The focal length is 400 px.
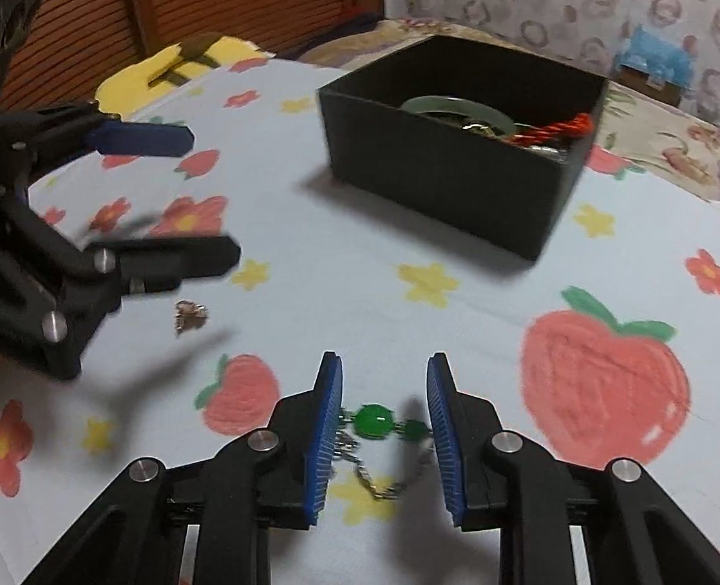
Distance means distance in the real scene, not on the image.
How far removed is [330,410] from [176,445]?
0.258ft

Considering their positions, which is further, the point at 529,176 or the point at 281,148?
the point at 281,148

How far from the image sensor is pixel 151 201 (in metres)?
0.237

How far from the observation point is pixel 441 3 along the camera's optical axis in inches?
67.57

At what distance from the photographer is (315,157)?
0.802 ft

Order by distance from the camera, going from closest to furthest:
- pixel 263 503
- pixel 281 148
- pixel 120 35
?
1. pixel 263 503
2. pixel 281 148
3. pixel 120 35

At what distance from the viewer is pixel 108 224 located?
8.97 inches

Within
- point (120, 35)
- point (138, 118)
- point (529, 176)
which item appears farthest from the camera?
point (120, 35)

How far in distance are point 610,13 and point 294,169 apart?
1942mm

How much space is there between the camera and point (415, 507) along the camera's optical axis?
116 mm

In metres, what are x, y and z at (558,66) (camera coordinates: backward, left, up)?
(-0.198, -0.124, 0.142)

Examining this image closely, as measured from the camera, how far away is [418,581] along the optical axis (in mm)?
100

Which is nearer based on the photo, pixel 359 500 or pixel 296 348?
pixel 359 500

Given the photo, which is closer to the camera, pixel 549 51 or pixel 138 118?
pixel 138 118

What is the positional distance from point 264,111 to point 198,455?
268mm

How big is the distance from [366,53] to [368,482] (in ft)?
3.638

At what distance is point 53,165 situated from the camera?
0.451 ft

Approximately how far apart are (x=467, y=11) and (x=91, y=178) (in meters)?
2.122

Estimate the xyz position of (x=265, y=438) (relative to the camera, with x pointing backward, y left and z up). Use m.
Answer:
(-0.081, 0.021, -0.032)

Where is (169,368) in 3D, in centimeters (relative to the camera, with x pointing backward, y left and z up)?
(-15.8, 8.3, -3.4)

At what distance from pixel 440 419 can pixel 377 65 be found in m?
0.199

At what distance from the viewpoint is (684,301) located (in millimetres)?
148

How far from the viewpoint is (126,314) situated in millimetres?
179
